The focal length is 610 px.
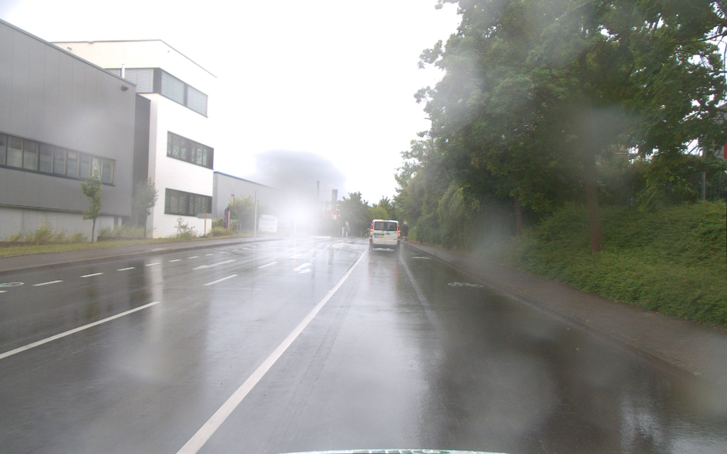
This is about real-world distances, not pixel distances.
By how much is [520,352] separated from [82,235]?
24.5 meters

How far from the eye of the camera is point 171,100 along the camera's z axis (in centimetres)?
4218

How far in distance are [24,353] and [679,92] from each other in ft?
32.2

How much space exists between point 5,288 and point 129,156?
950 inches

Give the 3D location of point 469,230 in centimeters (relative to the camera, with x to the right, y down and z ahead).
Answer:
(553, 40, 3383)

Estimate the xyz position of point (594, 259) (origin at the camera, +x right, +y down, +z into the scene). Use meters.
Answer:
(5.87, 0.90, 15.97)

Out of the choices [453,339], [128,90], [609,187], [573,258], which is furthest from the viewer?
[128,90]

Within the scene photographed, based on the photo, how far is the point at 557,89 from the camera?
15022 millimetres

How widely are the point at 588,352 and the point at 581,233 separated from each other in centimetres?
1410

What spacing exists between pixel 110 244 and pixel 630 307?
22001 millimetres

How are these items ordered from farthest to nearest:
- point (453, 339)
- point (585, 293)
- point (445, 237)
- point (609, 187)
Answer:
point (445, 237) → point (609, 187) → point (585, 293) → point (453, 339)

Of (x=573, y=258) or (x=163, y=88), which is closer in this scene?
(x=573, y=258)

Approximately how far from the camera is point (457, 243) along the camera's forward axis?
38033 mm

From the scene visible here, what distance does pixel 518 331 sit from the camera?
31.7 ft

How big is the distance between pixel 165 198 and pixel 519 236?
26.0 metres

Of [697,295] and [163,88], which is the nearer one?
[697,295]

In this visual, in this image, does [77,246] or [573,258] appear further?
[77,246]

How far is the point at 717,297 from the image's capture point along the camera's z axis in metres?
10.00

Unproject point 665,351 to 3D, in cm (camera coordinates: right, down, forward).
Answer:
(366, 151, 756)

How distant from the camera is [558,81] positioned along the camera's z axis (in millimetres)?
15151

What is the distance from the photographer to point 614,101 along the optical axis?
57.6ft

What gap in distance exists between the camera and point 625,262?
14.8 meters

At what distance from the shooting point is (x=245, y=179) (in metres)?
72.2
